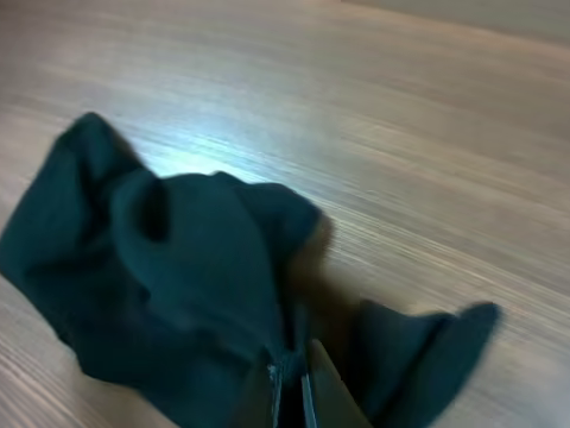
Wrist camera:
(1) Estimate the camera's range to the spot at (228, 239).
Solution: About 371 millimetres.
(2) what depth is the spot at (527, 226) at
Solution: About 318 millimetres.
(3) Distance from camera to the spot at (398, 126): does it exceed 690 millimetres? True or false?
Solution: False.
(4) Distance between the spot at (398, 126) and the spot at (527, 226) please
Solution: About 148 millimetres.
